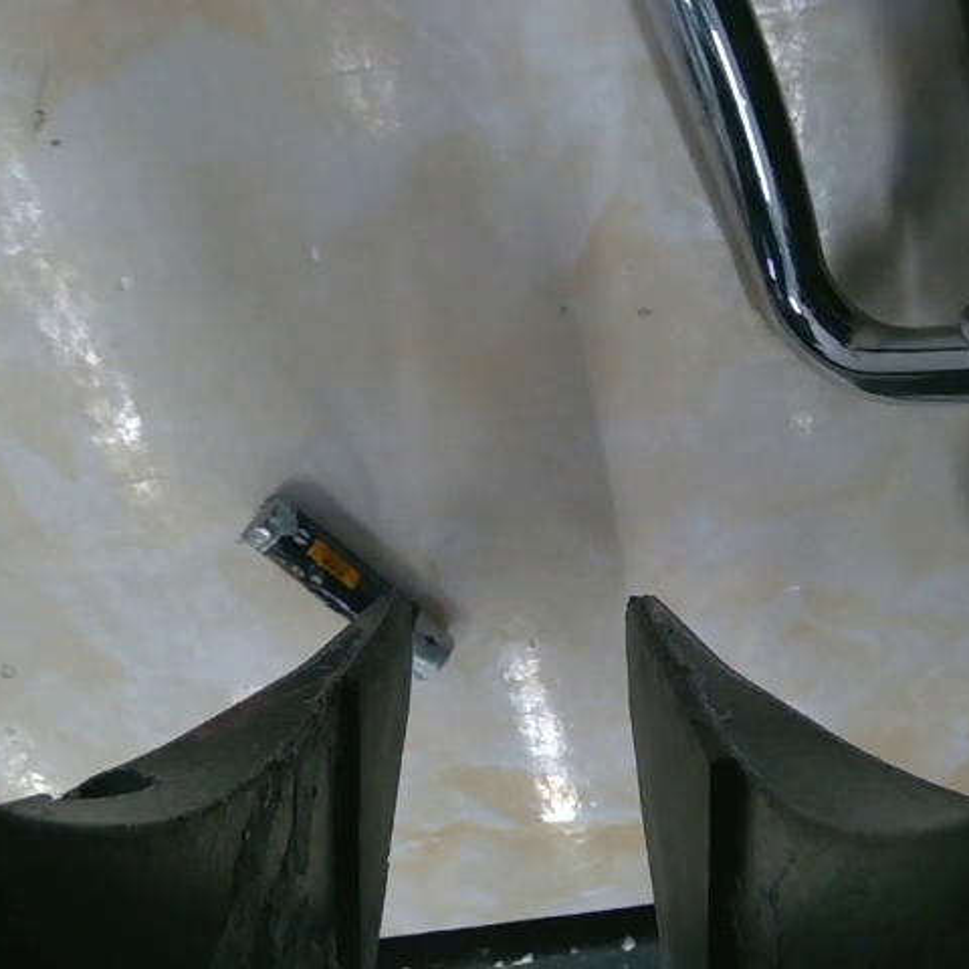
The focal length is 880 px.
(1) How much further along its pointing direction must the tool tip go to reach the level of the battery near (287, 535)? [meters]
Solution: 0.010 m
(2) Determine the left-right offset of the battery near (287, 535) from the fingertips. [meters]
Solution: left 0.040 m
